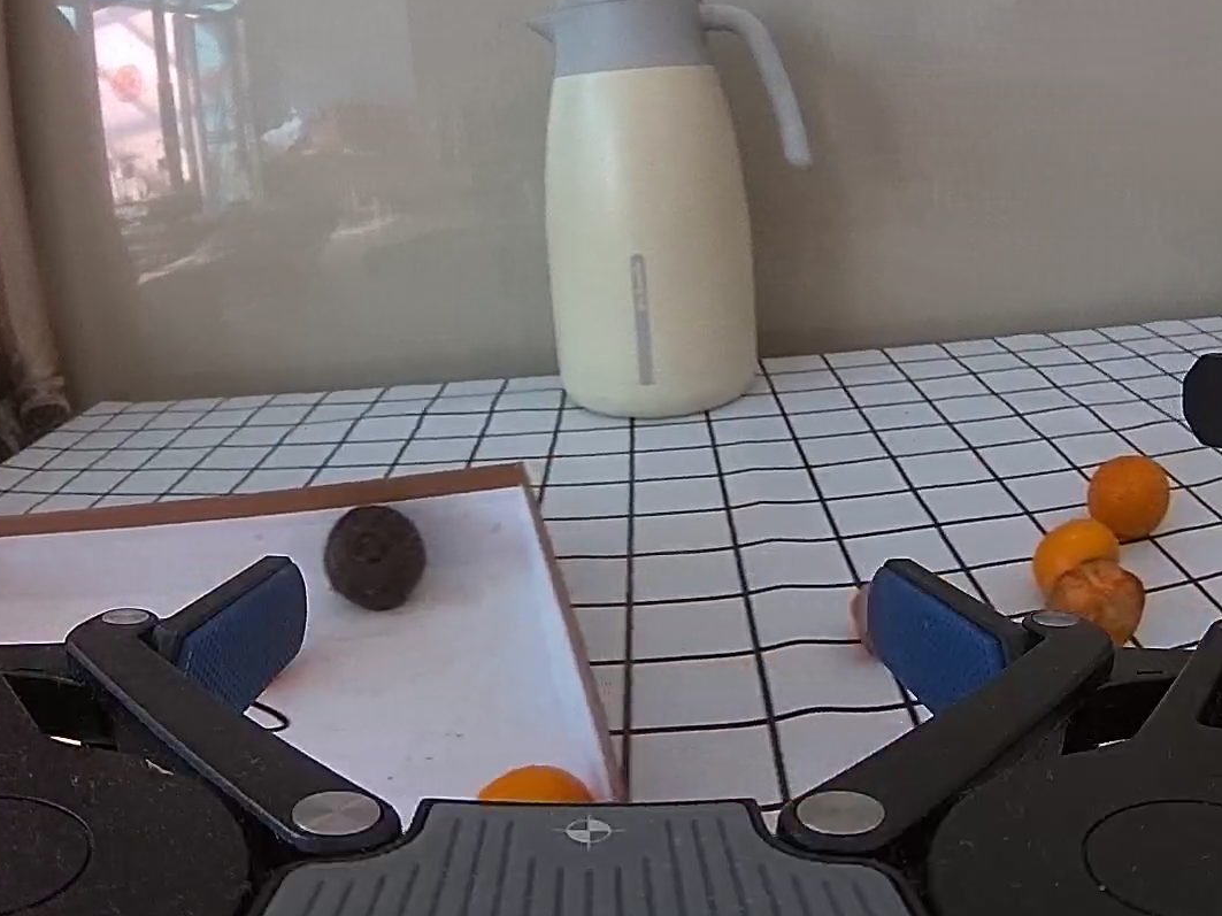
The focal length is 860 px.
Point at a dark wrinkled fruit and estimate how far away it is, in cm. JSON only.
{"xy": [375, 547], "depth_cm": 34.1}
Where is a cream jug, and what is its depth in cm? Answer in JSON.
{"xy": [644, 168], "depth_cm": 50.1}
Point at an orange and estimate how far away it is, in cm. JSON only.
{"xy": [1129, 490], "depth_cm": 31.6}
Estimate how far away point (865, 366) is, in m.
0.590
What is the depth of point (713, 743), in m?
0.253
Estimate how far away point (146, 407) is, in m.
0.657
